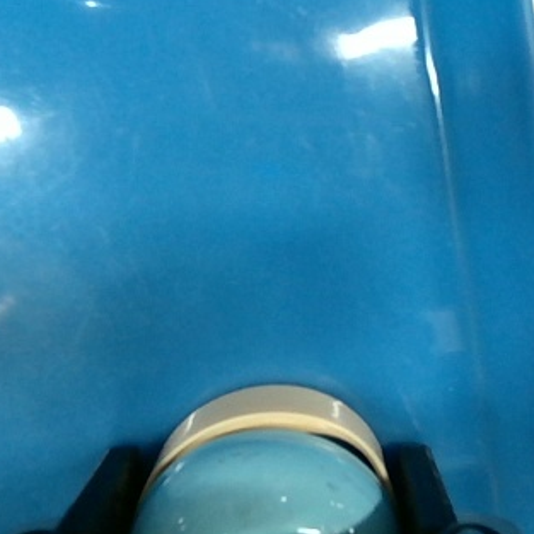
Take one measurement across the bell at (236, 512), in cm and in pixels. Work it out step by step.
True span ~ 5.2 cm
Edge pixels: (137, 512), (394, 512)
Span in the image = 394 - 137 = 257 px
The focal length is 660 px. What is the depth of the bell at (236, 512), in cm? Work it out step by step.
Depth = focal length * true span / span in the image = 660 * 5.2 / 257 = 13.4 cm
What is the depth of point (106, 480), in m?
0.138
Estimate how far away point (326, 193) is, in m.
0.145
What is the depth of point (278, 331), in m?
0.150
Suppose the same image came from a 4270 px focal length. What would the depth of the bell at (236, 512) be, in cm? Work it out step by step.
Depth = focal length * true span / span in the image = 4270 * 5.2 / 257 = 86.4 cm
